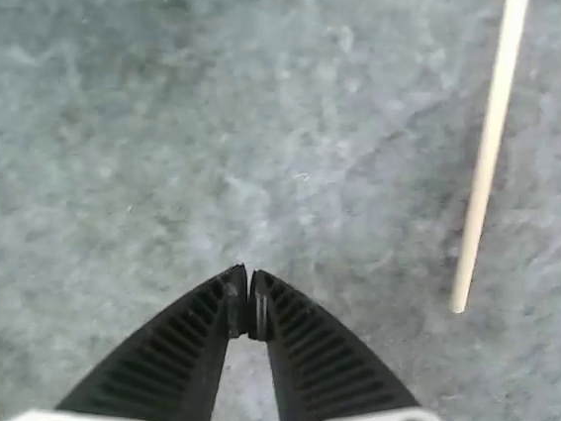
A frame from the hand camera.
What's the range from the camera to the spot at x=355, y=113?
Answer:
15.8 centimeters, roughly.
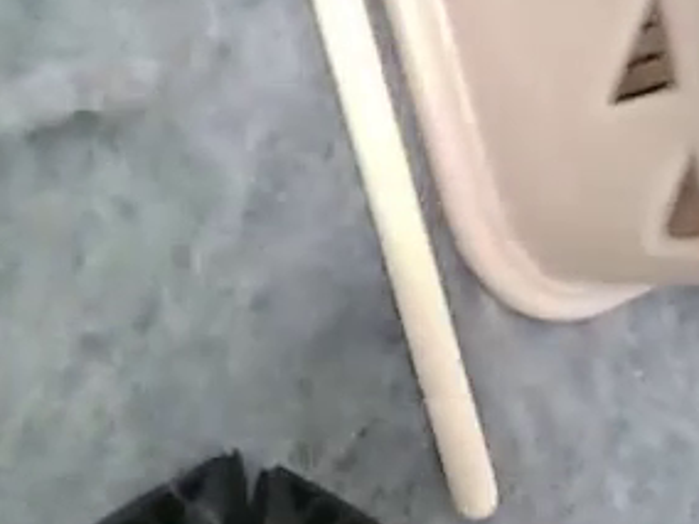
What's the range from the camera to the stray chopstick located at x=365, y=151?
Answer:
15.0 centimeters, roughly.
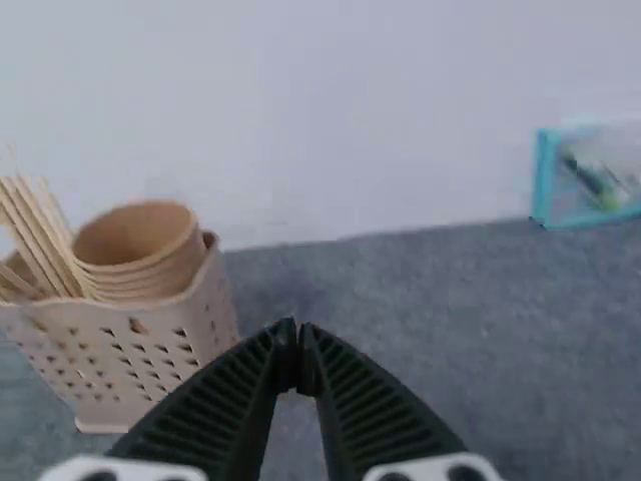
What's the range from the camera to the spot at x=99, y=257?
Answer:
31.2 centimeters, roughly.
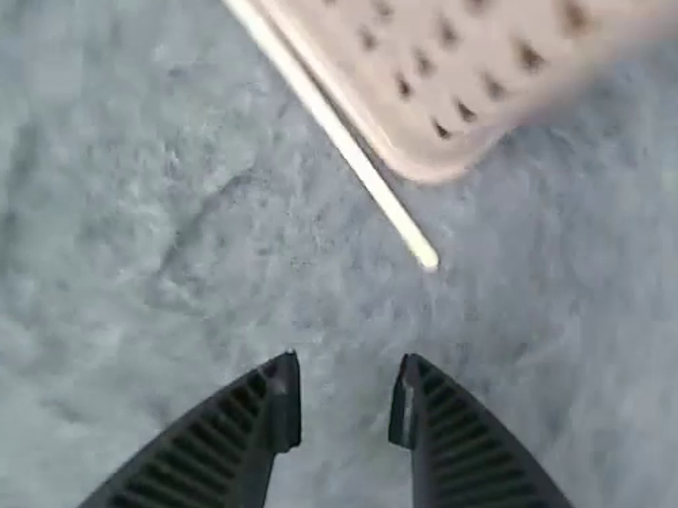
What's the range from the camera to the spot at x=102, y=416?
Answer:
17.4 centimeters, roughly.
